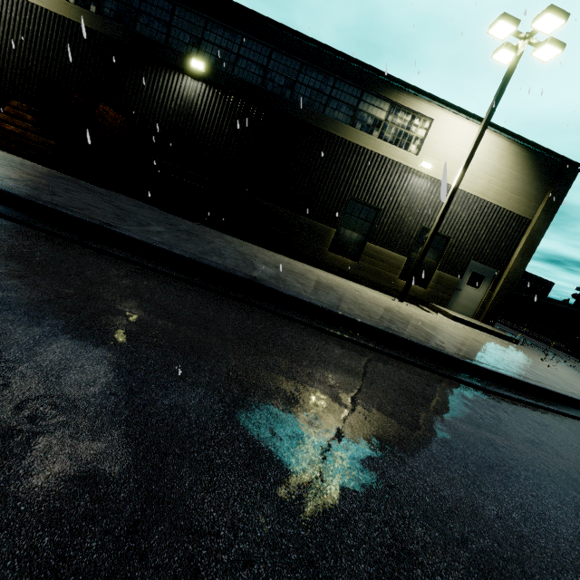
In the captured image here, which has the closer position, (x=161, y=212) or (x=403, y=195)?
(x=161, y=212)

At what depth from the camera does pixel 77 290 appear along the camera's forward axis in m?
2.69

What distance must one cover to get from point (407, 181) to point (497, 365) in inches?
354

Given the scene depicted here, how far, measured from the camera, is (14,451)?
3.86ft

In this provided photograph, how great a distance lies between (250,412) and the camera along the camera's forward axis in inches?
76.9

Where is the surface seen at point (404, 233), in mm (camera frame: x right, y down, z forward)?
(5071, -2505, 12828)

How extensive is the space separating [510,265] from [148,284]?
15.2 meters

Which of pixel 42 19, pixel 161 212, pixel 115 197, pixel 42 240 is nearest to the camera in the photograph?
pixel 42 240

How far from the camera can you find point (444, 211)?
10898 millimetres

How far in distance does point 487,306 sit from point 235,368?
48.6ft

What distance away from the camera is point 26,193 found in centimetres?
438

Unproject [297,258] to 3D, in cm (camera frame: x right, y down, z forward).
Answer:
(34, -139, 1294)

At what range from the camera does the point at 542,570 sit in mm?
1637

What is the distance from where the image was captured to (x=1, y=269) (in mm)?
2531

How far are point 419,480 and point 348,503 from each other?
0.70 meters

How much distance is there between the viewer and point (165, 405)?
67.9 inches

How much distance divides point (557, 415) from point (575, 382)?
4.17 metres

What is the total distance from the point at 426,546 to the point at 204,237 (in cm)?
678

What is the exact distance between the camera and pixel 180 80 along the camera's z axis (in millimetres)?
11281

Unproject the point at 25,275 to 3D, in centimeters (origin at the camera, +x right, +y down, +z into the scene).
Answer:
(-237, -13, 260)

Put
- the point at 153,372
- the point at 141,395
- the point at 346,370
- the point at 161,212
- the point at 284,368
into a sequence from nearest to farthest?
the point at 141,395, the point at 153,372, the point at 284,368, the point at 346,370, the point at 161,212

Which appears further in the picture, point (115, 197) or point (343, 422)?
point (115, 197)

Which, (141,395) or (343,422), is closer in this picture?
(141,395)
